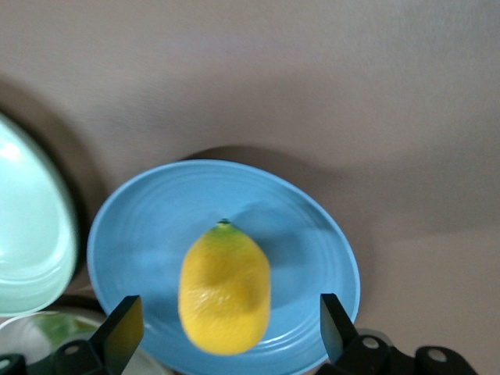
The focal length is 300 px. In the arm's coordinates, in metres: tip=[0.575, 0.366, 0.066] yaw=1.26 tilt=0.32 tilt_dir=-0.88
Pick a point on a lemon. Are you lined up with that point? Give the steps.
Lemon: pixel (224, 288)
Going straight down, the gripper lands at: (236, 283)
Error right in the picture ≈ -0.007 m
Error up in the picture ≈ -0.002 m
Picture right, in the arm's axes = (cos(yaw), sin(yaw)) = (cos(1.26), sin(1.26)) = (0.306, 0.952)
Picture up, in the arm's axes = (-sin(yaw), cos(yaw)) = (-0.952, 0.306)
Move = error right × picture right + error up × picture up = -0.007 × (0.306, 0.952) + (-0.002) × (-0.952, 0.306) = (0.000, -0.007) m
New position = tip + move = (0.575, 0.366) + (0.000, -0.007) = (0.575, 0.359) m
Length of the move = √(0.000² + (-0.007)²) = 0.007 m
Lined up (within 0.02 m)? 0.007 < 0.02, so yes
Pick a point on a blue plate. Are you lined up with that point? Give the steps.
Blue plate: pixel (148, 224)
Going straight down, the gripper lands at: (236, 283)
Error right in the picture ≈ -0.077 m
Error up in the picture ≈ 0.007 m
Picture right, in the arm's axes = (cos(yaw), sin(yaw)) = (cos(1.26), sin(1.26)) = (0.306, 0.952)
Picture up, in the arm's axes = (-sin(yaw), cos(yaw)) = (-0.952, 0.306)
Move = error right × picture right + error up × picture up = -0.077 × (0.306, 0.952) + 0.007 × (-0.952, 0.306) = (-0.030, -0.071) m
New position = tip + move = (0.575, 0.366) + (-0.030, -0.071) = (0.545, 0.295) m
Length of the move = √((-0.030)² + (-0.071)²) = 0.077 m
Lined up (within 0.02 m)? 0.077 ≥ 0.02, so no
